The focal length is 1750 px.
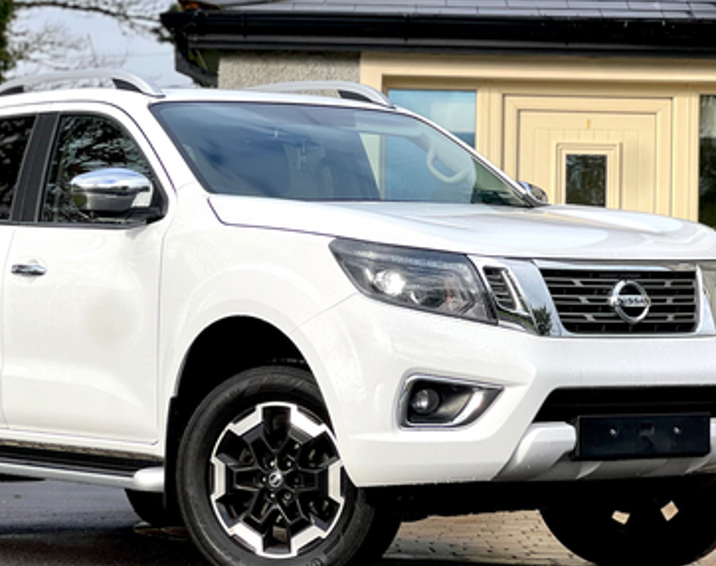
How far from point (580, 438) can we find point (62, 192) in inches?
105

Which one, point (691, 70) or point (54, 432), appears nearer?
point (54, 432)

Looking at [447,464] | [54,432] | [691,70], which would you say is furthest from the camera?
[691,70]

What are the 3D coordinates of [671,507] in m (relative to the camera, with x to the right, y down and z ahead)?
(1.48, 1.06, 8.38)

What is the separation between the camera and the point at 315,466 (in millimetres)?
6337

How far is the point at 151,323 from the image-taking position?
6805 millimetres

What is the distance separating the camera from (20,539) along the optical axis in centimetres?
886

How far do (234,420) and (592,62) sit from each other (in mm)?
6897

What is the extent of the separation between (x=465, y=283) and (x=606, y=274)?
0.57m

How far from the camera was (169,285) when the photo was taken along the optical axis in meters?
6.75

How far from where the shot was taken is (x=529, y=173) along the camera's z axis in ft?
42.6

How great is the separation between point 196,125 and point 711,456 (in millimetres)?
2517

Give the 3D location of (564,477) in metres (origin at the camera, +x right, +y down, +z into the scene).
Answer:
(0.72, 0.68, 6.20)

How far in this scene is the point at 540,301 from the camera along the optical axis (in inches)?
241

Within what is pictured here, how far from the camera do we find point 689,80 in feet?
41.8

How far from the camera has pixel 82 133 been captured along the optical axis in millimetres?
7646

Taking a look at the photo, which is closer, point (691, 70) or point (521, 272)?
point (521, 272)

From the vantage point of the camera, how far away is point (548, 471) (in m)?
6.13

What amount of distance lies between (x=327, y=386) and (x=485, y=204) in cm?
165

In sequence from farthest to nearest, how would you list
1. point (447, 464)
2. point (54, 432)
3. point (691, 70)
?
point (691, 70) > point (54, 432) > point (447, 464)

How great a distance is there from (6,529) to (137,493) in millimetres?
938

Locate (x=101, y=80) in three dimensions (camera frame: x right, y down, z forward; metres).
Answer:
(-1.16, -0.92, 7.93)

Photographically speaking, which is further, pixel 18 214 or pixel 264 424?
pixel 18 214
